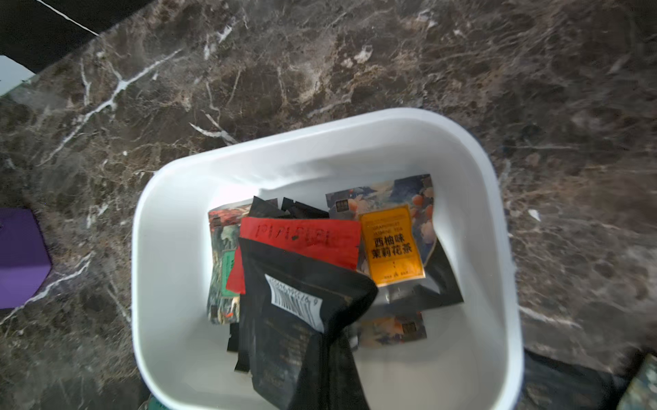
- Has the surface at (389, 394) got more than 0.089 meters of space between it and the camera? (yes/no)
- Yes
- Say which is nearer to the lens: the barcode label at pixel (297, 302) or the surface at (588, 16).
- The barcode label at pixel (297, 302)
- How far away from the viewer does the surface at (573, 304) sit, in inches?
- 5.9 inches
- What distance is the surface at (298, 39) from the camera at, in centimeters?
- 22.2 centimeters
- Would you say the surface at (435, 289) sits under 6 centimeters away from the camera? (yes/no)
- No
